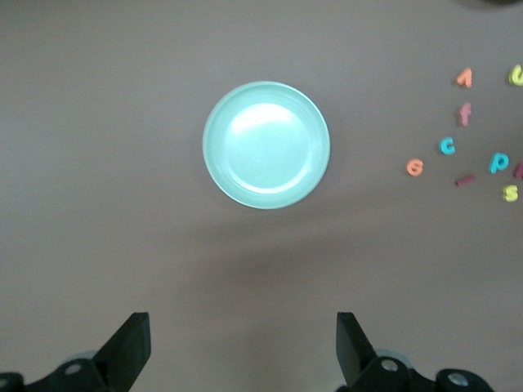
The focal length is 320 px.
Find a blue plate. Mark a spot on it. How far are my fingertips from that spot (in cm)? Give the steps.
Where the fingertips would meet: pixel (244, 319), depth ≈ 16.4 cm
Blue plate: pixel (267, 143), depth ≈ 51.0 cm
Forward = object depth - fingertip depth = 51.0 - 16.4 = 34.6 cm
Right of the fingertips ≈ 1.6 cm
Down from the fingertips ≈ -15.3 cm
Total distance = sqrt(forward^2 + right^2 + down^2) = sqrt(34.6^2 + 1.6^2 + (-15.3)^2) = 37.9 cm
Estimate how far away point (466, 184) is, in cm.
52.7
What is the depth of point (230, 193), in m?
0.511
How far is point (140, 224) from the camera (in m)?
0.541
